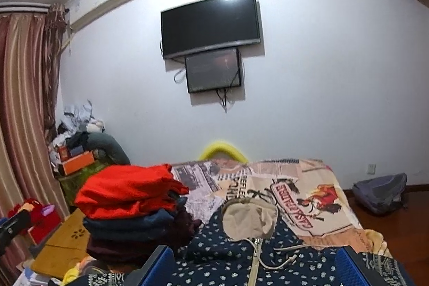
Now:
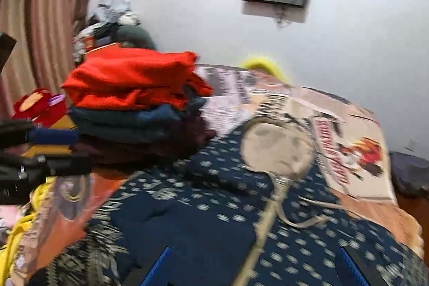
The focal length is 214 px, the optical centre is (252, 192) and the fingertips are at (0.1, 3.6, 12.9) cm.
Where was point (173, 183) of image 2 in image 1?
[180, 264]
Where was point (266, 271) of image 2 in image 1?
out of view
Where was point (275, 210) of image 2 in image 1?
[259, 262]
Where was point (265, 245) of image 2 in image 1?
out of view
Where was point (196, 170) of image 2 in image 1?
[195, 251]
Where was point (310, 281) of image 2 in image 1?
out of view
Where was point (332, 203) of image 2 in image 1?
[299, 245]
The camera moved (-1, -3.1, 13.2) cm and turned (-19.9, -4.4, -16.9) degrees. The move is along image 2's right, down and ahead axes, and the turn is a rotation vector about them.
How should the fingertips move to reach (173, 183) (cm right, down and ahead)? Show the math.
Same point in image 1: (180, 264)
Lens distortion: too large to triangulate
Depth ≈ 34.7 cm
Right of the camera ≈ -13.4 cm
Down from the camera ≈ -1.5 cm
From the fingertips = (right, down, depth) - fingertips = (-13.4, -1.5, 34.7) - (0.1, 3.6, 12.9) = (-13.5, -5.1, 21.8) cm
If I closed now, would that point be between the fingertips? no
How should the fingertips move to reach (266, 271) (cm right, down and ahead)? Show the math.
Same point in image 1: out of view, so can't triangulate
Depth ≈ 24.3 cm
Right of the camera ≈ 1.7 cm
Down from the camera ≈ 9.4 cm
From the fingertips = (right, down, depth) - fingertips = (1.7, 9.4, 24.3) - (0.1, 3.6, 12.9) = (1.6, 5.8, 11.4) cm
If I closed now, would that point be between the fingertips? no
